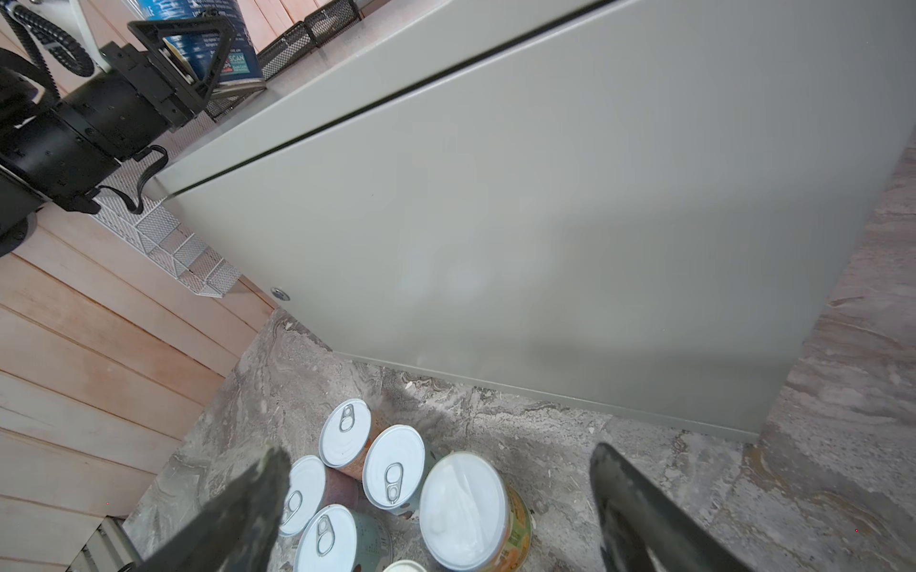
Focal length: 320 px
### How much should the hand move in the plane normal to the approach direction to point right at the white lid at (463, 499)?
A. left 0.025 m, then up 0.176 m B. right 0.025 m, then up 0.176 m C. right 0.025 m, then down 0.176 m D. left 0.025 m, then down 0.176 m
C.

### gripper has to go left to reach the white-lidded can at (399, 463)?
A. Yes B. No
A.

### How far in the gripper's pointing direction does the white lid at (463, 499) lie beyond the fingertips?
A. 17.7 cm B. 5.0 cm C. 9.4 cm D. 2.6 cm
C.

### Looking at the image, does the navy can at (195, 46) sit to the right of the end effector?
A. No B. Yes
A.

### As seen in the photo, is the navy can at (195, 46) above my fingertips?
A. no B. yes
B.

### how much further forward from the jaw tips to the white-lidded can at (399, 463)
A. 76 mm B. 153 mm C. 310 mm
B.

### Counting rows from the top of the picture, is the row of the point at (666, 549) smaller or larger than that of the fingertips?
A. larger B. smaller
A.

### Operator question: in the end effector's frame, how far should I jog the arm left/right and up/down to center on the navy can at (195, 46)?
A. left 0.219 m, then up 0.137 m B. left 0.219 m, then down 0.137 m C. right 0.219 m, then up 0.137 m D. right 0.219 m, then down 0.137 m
A.

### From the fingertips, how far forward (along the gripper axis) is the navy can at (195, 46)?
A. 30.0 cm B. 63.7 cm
A.

